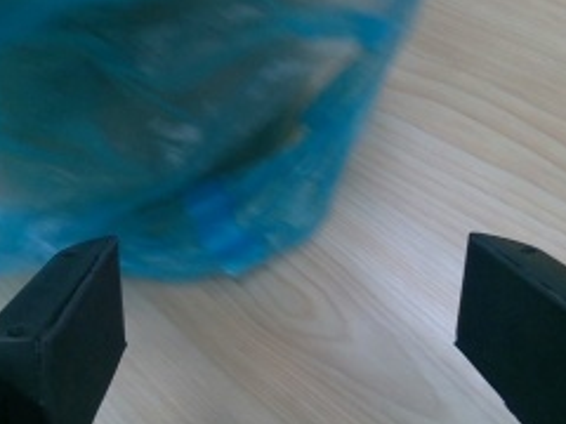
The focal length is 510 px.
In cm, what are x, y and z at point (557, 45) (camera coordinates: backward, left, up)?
(-26.0, -13.3, 8.1)

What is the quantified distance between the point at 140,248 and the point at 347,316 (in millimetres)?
78

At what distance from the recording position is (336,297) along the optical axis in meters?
0.182

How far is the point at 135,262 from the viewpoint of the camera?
0.184 m

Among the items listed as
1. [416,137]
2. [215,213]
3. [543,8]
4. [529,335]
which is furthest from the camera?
[543,8]

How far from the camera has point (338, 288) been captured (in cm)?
18.4

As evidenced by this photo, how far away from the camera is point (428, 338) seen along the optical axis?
0.573ft

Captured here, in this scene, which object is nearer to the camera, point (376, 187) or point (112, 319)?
point (112, 319)

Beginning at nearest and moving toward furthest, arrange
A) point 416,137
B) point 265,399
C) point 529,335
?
point 529,335
point 265,399
point 416,137

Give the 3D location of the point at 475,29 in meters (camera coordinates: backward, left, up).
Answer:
(-0.267, -0.096, 0.092)

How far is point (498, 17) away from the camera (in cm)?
27.2

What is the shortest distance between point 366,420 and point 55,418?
115 mm

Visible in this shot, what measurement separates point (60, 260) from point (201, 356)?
0.301ft

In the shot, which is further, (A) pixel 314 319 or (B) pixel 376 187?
(B) pixel 376 187

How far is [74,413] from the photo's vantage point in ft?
0.238

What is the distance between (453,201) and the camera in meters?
0.207

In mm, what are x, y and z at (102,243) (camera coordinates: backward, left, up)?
(-93, 34, -6)

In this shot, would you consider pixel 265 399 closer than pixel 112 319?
No

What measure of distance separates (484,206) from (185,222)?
0.116 meters

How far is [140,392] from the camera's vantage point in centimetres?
16.1

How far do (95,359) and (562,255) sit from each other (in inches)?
6.83

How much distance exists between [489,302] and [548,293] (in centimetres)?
1.6

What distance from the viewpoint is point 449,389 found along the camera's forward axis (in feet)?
0.541
